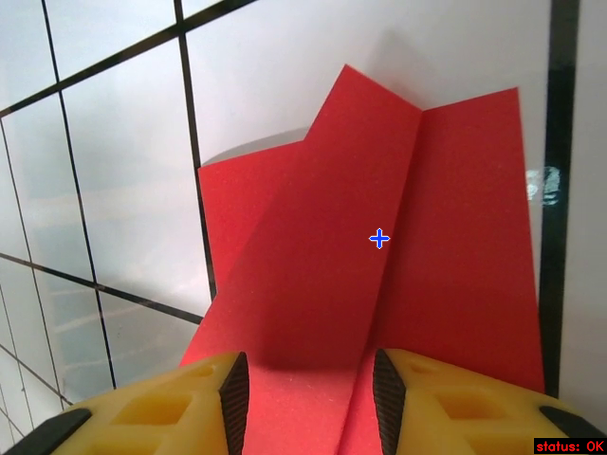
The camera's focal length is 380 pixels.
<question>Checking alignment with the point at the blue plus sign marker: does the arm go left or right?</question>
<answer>Right.</answer>
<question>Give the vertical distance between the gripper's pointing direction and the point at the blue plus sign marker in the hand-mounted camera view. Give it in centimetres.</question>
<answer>Up: 3.3 centimetres.</answer>
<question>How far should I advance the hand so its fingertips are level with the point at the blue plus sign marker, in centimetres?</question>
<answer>Around 0.7 centimetres.</answer>
